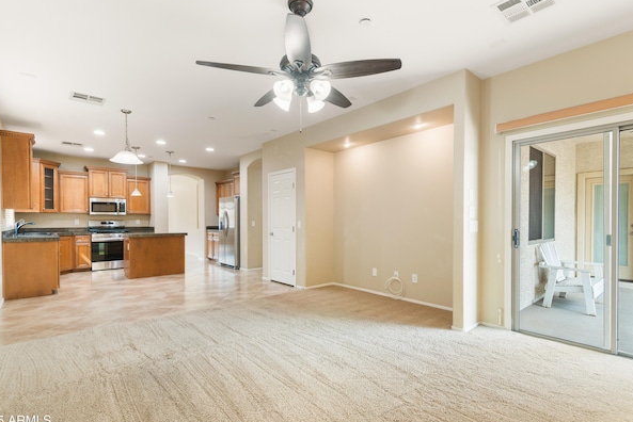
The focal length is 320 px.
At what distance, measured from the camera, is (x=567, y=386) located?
2.29m

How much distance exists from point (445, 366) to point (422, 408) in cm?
69

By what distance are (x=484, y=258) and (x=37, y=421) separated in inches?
158

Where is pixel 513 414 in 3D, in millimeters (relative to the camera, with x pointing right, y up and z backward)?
(1222, -1259, -1975)

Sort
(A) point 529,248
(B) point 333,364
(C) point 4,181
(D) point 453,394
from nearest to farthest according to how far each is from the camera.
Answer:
1. (D) point 453,394
2. (B) point 333,364
3. (A) point 529,248
4. (C) point 4,181

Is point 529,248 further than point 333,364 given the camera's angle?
Yes

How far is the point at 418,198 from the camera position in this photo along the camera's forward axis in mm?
4594

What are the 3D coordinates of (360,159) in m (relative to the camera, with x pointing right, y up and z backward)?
(0.74, 0.87, -5.42)

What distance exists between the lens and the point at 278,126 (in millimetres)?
5355

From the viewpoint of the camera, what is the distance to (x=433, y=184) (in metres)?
4.42

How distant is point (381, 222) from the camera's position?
16.7ft

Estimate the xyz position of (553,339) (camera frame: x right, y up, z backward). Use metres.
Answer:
(2.33, -1.26, -3.14)

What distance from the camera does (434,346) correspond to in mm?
2999

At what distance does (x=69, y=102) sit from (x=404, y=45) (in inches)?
166

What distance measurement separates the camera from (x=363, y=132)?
179 inches

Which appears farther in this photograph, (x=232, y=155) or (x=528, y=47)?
(x=232, y=155)

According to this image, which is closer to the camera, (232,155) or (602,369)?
(602,369)

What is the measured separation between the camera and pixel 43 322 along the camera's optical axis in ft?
12.3

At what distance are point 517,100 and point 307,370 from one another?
3358 millimetres

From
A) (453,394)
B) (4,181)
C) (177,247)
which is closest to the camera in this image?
(453,394)

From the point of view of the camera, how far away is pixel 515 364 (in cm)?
263

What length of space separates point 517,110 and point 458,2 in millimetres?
1538

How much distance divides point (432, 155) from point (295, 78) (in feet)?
9.04
